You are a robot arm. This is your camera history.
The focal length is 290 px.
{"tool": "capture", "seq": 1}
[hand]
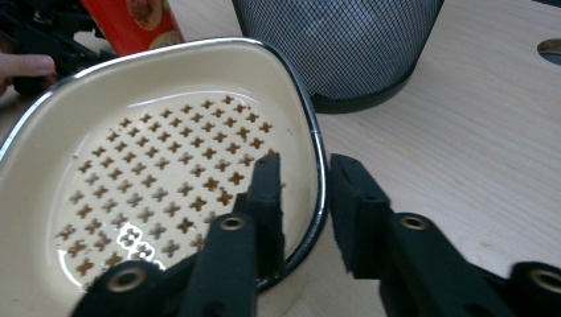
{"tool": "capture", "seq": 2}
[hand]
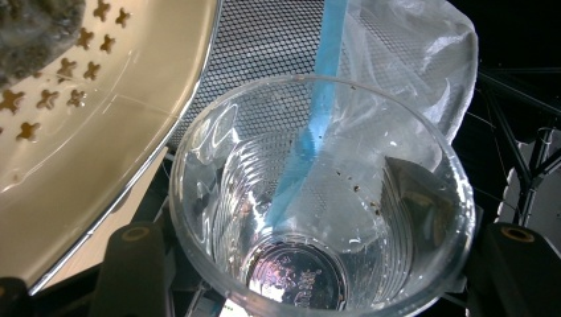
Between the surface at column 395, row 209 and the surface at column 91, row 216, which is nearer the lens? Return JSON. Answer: {"result": "surface at column 91, row 216"}
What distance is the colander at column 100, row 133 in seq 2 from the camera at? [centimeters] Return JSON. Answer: {"result_cm": 10.7}
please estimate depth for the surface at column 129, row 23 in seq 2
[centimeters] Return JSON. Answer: {"result_cm": 10.6}
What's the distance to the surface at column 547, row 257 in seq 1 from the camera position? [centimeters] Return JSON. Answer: {"result_cm": 19.4}
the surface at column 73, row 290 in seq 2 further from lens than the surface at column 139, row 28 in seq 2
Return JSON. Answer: {"result": false}
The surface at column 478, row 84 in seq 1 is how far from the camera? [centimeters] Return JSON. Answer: {"result_cm": 29.0}
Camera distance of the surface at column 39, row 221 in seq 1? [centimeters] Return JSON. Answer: {"result_cm": 14.2}
